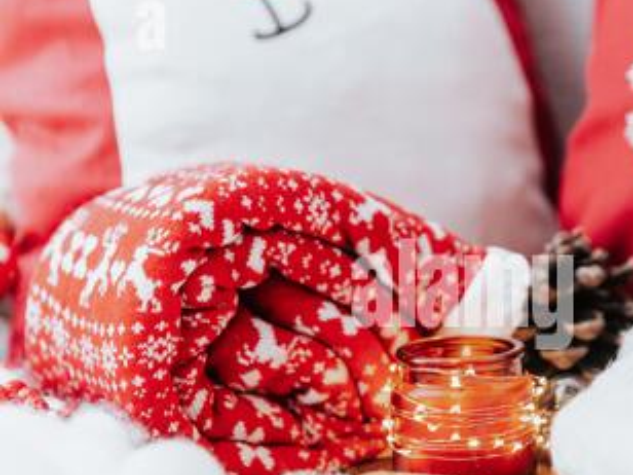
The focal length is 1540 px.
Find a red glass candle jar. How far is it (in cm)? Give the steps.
Location: (465, 410)
Edges: (399, 362), (535, 459)
Apparent size = √((535 − 399)² + (459 − 362)²) = 167 px
Real size ≈ 9.9 cm
Depth = focal length × real size ÷ apparent size = 1540 × 9.9 ÷ 167 = 91.3 cm
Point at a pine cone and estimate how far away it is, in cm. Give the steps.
Location: (588, 313)
Edges: (560, 404), (586, 237)
Apparent size = √((586 − 560)² + (404 − 237)²) = 169 px
Real size ≈ 11.9 cm
Depth = focal length × real size ÷ apparent size = 1540 × 11.9 ÷ 169 = 108.4 cm
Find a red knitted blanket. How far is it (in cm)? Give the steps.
Location: (243, 313)
Edges: (29, 313), (457, 297)
Apparent size = √((457 − 29)² + (313 − 297)²) = 428 px
Real size ≈ 26.1 cm
Depth = focal length × real size ÷ apparent size = 1540 × 26.1 ÷ 428 = 93.9 cm
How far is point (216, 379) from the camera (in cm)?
94.1
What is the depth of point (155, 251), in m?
0.878
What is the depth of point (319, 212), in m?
0.938
